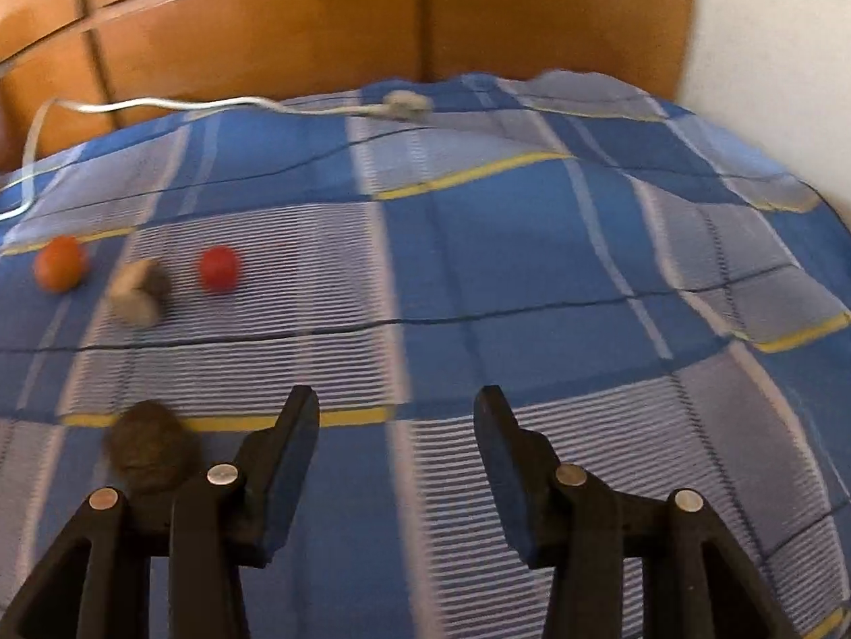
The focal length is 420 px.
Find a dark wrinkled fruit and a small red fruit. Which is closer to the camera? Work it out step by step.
Dark wrinkled fruit: pixel (152, 451), depth ~ 12.1 cm
Small red fruit: pixel (219, 265), depth ~ 20.0 cm
Compare the depths: 12.1 < 20.0
Closer to the camera: dark wrinkled fruit
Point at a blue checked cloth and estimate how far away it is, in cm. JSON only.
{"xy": [567, 241], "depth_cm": 22.6}
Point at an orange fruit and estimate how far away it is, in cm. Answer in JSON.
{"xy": [61, 265], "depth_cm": 19.9}
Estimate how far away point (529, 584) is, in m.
0.105
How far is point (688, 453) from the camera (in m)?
0.131
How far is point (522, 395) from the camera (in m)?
0.161
